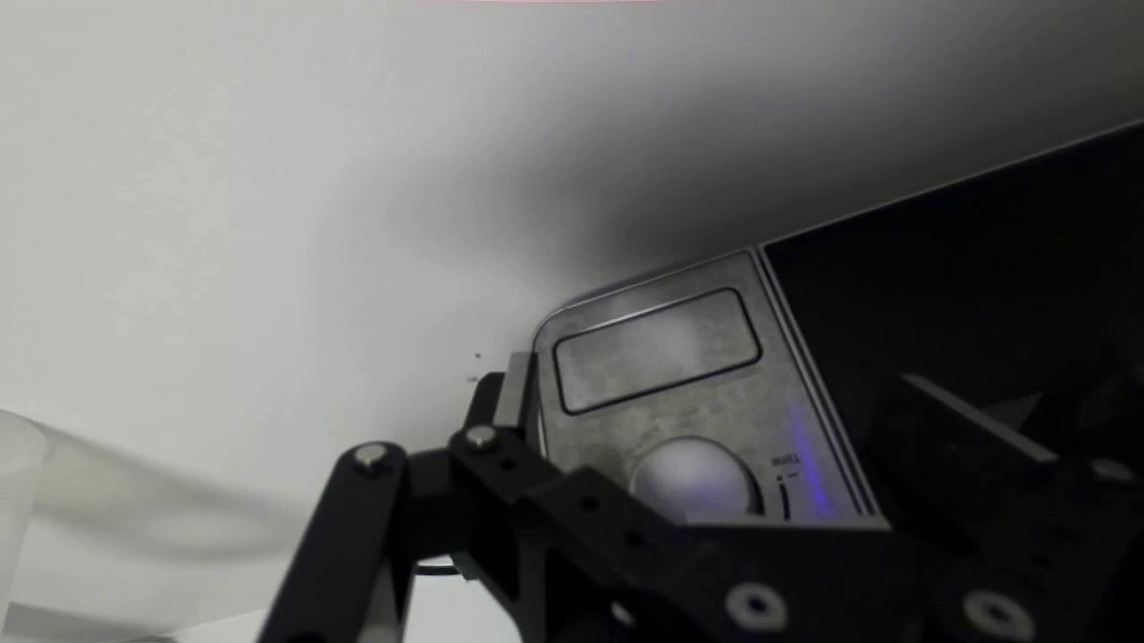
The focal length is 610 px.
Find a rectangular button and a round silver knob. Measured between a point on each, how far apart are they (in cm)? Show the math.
Rectangular button: at (657, 350), depth: about 18.3 cm
Round silver knob: at (693, 478), depth: about 14.9 cm
Offset across the image: about 3.0 cm
Depth offset = 18.3 - 14.9 = 3.4 cm
Total distance = sqrt(offset across the image^2 + depth offset^2) = sqrt(3.0^2 + 3.4^2) = 4.5 cm
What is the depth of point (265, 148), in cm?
15.3
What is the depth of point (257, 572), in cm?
42.9
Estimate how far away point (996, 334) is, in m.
0.157
